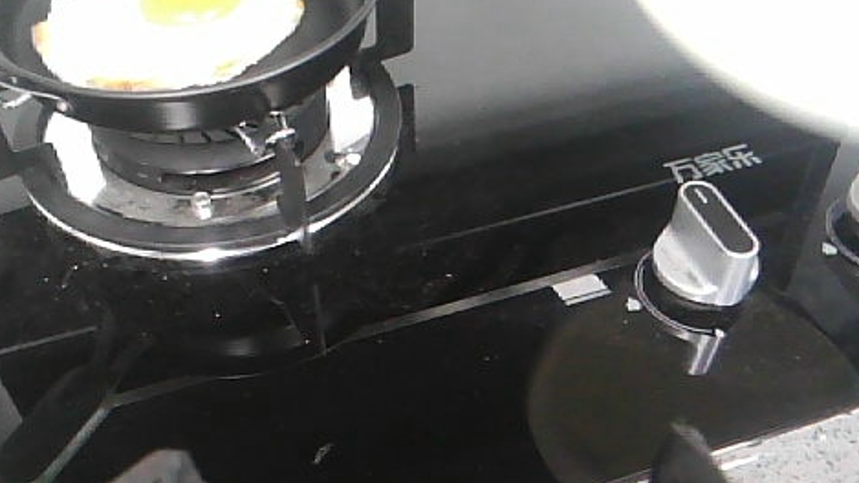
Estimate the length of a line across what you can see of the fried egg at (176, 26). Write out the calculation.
Real size ≈ 10.7 cm
Opposite edges: (33, 31), (299, 22)
Size in the image = √((299 − 33)² + (31 − 22)²) = 266 px
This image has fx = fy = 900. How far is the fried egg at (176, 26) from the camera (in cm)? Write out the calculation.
Distance from the camera = focal length × real size / size in the image = 900 × 10.7 / 266 = 36.2 cm
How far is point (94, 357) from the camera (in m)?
0.344
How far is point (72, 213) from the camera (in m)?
0.383
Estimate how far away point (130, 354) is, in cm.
34.5
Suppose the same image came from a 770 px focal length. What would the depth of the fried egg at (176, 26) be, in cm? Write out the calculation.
Distance from the camera = focal length × real size / size in the image = 770 × 10.7 / 266 = 31.0 cm
